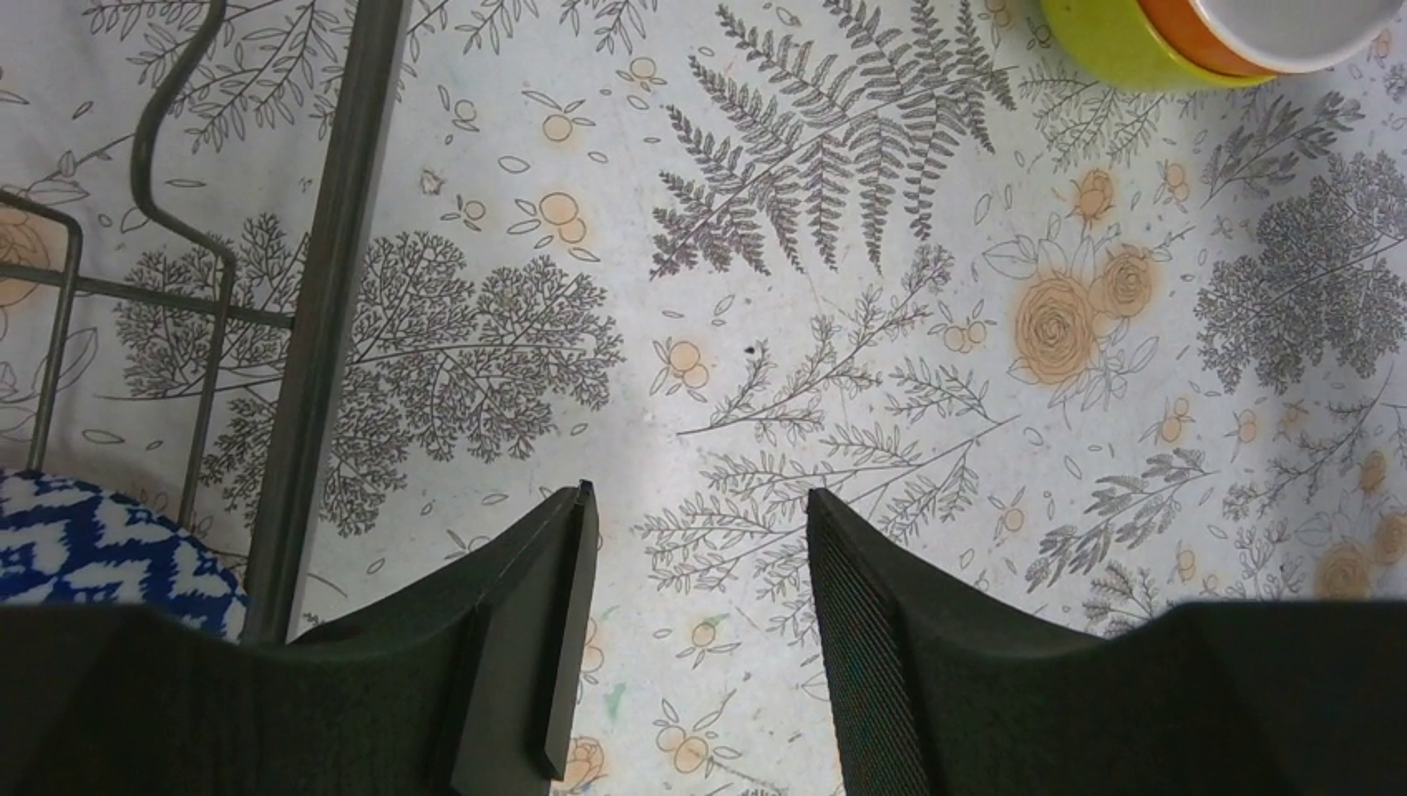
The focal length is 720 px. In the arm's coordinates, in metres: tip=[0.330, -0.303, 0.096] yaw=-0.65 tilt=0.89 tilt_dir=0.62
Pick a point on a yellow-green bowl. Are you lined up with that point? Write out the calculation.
Yellow-green bowl: pixel (1110, 40)
Spot straight below the gripper: (610, 454)
Gap right in the picture ≈ 0.163 m
Gap up in the picture ≈ 0.139 m
Picture right, in the arm's axes = (cos(yaw), sin(yaw)) = (cos(-0.65), sin(-0.65)) = (0.796, -0.605)
Picture up, in the arm's axes = (-sin(yaw), cos(yaw)) = (0.605, 0.796)
Move = gap right * picture right + gap up * picture up = 0.163 * (0.796, -0.605) + 0.139 * (0.605, 0.796) = (0.214, 0.012) m
Target = tip + move = (0.330, -0.303) + (0.214, 0.012) = (0.544, -0.291) m
Distance to move = sqrt(0.214^2 + 0.012^2) = 0.214 m
Lined up (within 0.02 m)? 0.214 >= 0.02, so no
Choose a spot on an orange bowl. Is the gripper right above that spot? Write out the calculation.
Orange bowl: pixel (1218, 57)
Spot straight below the gripper: (610, 454)
Gap right in the picture ≈ 0.174 m
Gap up in the picture ≈ 0.123 m
Picture right, in the arm's axes = (cos(yaw), sin(yaw)) = (cos(-0.65), sin(-0.65)) = (0.796, -0.605)
Picture up, in the arm's axes = (-sin(yaw), cos(yaw)) = (0.605, 0.796)
Move = gap right * picture right + gap up * picture up = 0.174 * (0.796, -0.605) + 0.123 * (0.605, 0.796) = (0.213, -0.007) m
Target = tip + move = (0.330, -0.303) + (0.213, -0.007) = (0.543, -0.310) m
Distance to move = sqrt(0.213^2 + (-0.007)^2) = 0.213 m
Lined up (within 0.02 m)? 0.213 >= 0.02, so no
